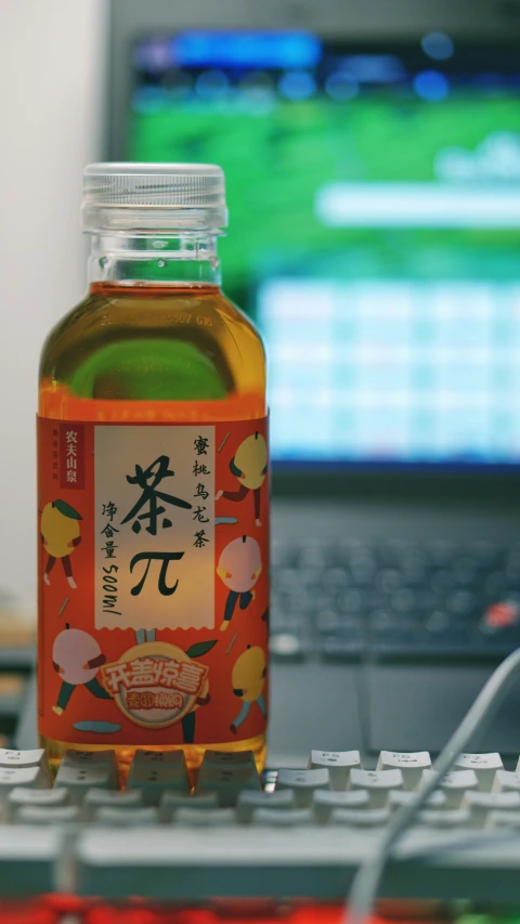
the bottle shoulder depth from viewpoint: 508 mm
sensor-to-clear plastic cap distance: 505 mm
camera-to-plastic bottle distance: 491 mm
